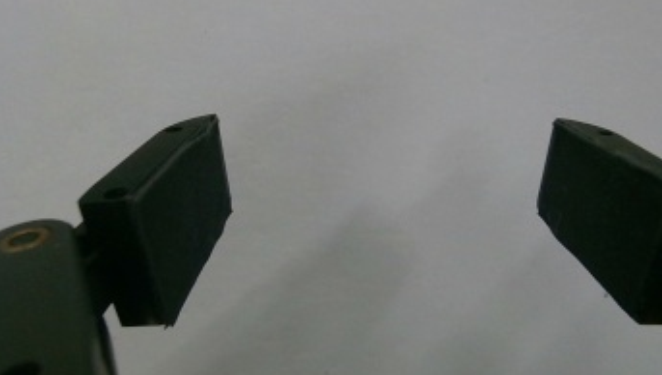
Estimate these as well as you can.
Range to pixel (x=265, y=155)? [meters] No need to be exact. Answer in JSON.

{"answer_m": 0.16}

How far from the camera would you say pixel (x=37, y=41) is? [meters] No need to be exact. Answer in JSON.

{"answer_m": 0.19}

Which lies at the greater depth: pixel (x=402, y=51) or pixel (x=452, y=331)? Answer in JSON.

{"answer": "pixel (x=402, y=51)"}

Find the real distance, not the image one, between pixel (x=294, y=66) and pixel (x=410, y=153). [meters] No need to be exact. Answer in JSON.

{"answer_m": 0.06}

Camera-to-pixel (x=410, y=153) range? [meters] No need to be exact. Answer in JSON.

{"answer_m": 0.15}

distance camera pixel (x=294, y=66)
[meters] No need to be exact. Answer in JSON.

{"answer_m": 0.17}

